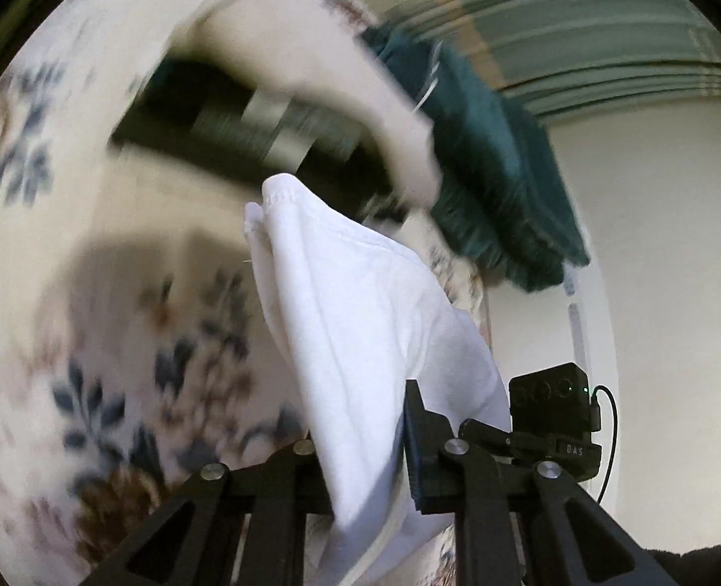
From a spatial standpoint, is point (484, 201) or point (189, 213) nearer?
point (189, 213)

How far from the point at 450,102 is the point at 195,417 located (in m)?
0.663

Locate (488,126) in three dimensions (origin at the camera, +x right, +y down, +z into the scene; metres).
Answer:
(0.280, -0.378, 0.562)

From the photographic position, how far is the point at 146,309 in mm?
212

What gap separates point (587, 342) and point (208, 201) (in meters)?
1.139

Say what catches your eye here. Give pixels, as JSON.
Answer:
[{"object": "white cloth", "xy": [365, 318]}, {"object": "floral blanket", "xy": [107, 318]}]

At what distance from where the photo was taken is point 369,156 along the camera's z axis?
10.09 inches

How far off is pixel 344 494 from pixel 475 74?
2.902 ft

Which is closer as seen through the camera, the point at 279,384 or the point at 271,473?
the point at 271,473

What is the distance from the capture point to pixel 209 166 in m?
0.245

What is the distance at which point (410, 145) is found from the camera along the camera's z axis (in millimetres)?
260

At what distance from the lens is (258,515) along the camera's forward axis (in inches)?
2.08

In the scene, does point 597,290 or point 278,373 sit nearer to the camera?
point 278,373

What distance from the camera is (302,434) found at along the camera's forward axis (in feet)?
1.025

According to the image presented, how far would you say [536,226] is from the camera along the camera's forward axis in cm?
65.4

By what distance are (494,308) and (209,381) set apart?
105.3 centimetres

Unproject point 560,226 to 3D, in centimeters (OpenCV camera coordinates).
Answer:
(52.5, -18.4, 66.4)

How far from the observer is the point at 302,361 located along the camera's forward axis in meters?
0.087
